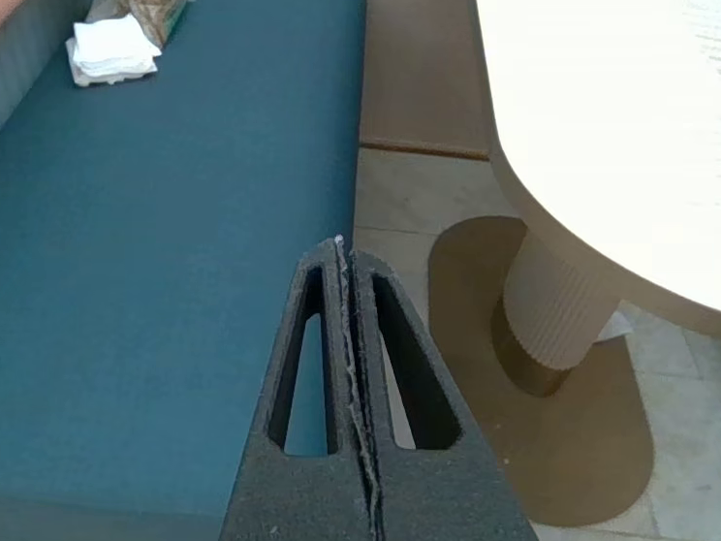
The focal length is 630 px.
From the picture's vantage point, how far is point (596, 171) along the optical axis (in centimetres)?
43.0

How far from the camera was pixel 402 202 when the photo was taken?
1590 millimetres

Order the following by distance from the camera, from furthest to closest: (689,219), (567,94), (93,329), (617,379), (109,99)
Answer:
(617,379), (109,99), (93,329), (567,94), (689,219)

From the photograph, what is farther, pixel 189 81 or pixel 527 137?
pixel 189 81

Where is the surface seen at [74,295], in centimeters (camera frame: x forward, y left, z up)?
(66.1, 31.5, -2.7)

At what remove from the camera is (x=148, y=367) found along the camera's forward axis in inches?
24.18

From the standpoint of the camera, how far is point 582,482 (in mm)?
1069

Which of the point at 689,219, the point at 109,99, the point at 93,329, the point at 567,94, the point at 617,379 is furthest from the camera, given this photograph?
the point at 617,379

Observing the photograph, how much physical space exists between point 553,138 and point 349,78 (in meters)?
0.67

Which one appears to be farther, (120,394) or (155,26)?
(155,26)

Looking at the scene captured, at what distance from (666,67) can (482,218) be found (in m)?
0.95

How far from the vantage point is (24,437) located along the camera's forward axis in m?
0.55

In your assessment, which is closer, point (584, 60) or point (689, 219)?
point (689, 219)

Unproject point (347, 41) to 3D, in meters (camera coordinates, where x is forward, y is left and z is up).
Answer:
(1.139, 0.027, 0.406)

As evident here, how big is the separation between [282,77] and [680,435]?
938 mm

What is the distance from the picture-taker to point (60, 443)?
1.795 feet

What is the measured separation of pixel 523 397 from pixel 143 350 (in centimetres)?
74.5

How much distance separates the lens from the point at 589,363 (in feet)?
4.04

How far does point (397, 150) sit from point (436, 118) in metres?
0.13

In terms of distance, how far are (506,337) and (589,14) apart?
0.66 m

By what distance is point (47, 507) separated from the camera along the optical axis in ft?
1.76

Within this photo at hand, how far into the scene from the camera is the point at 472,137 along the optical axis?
67.40 inches

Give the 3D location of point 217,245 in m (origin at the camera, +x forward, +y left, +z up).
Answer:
(0.742, 0.172, 0.029)
